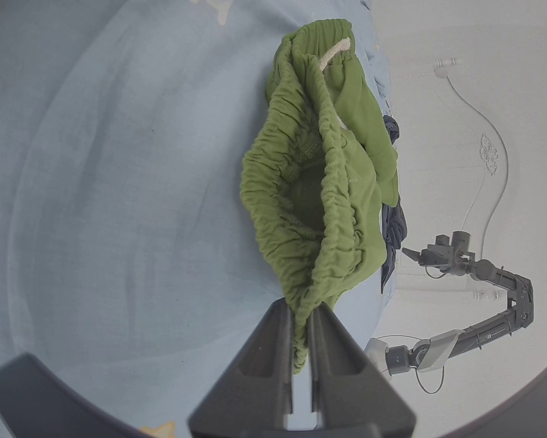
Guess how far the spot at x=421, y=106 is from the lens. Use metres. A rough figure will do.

0.85 metres

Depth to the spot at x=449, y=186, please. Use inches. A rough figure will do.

29 inches

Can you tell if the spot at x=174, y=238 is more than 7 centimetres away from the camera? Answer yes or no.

Yes

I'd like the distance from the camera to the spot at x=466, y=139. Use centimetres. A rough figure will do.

68 centimetres

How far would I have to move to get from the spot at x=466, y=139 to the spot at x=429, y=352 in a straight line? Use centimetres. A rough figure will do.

102 centimetres

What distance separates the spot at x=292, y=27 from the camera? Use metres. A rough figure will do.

0.15 metres

